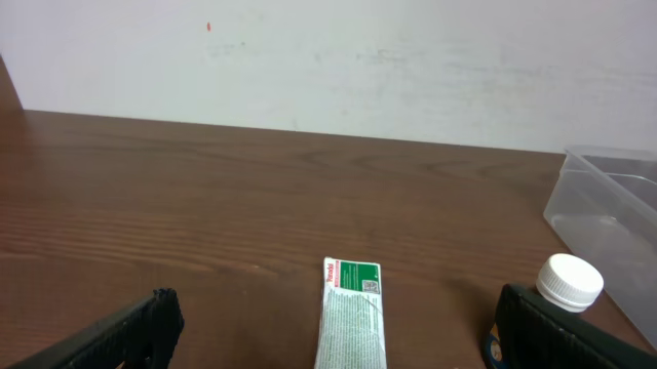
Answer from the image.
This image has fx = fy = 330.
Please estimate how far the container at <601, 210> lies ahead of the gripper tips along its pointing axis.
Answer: Roughly 23.0 centimeters ahead of the tips.
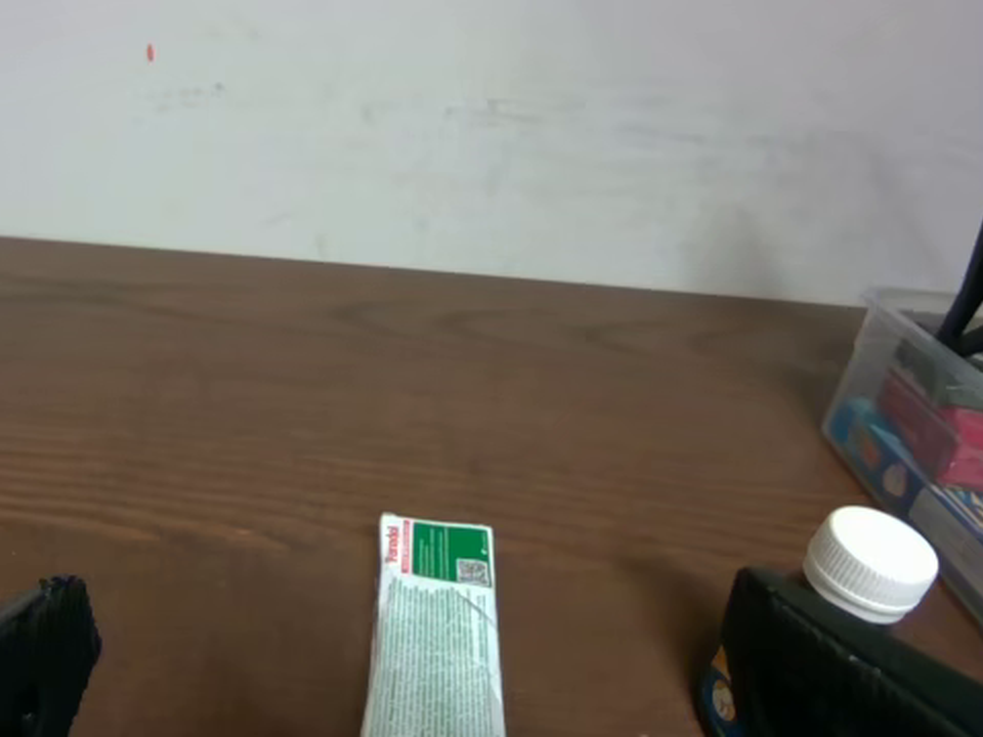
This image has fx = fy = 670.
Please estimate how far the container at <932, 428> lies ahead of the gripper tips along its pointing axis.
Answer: Roughly 22.8 centimeters ahead of the tips.
